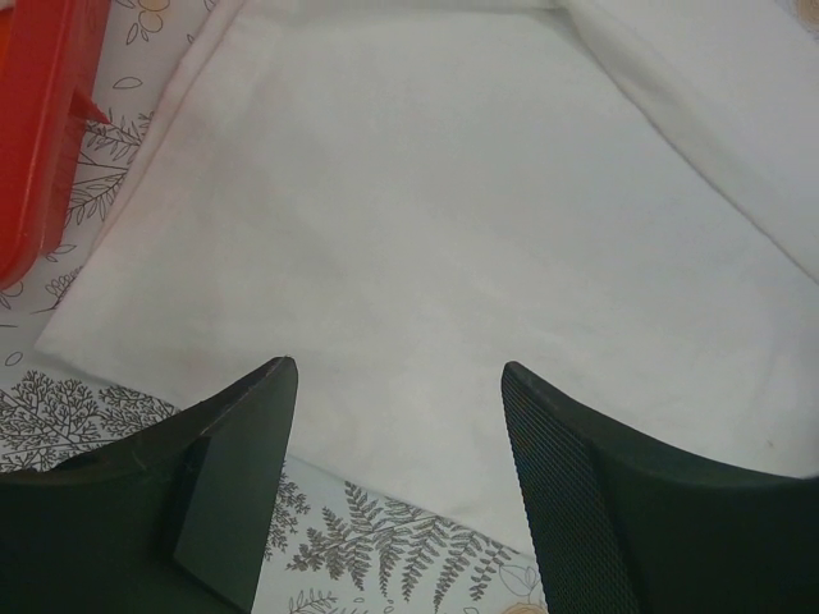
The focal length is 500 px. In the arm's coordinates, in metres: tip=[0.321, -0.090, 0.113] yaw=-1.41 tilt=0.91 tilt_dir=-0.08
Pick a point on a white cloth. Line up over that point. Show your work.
White cloth: pixel (407, 201)
Where the gripper would land: (340, 349)
Gap right in the image ~ 0.032 m
Gap up in the image ~ 0.072 m
Image right, in the arm's axes = (cos(yaw), sin(yaw)) = (cos(-1.41), sin(-1.41)) = (0.160, -0.987)
Image up, in the arm's axes = (-sin(yaw), cos(yaw)) = (0.987, 0.160)
Move = gap right * image right + gap up * image up = 0.032 * (0.160, -0.987) + 0.072 * (0.987, 0.160) = (0.076, -0.020) m
Goal = tip + move = (0.321, -0.090) + (0.076, -0.020) = (0.397, -0.110) m
Distance to move = sqrt(0.076**2 + (-0.020)**2) = 0.079 m
Lined up before moving (within 0.02 m)? 0.079 >= 0.02, so no
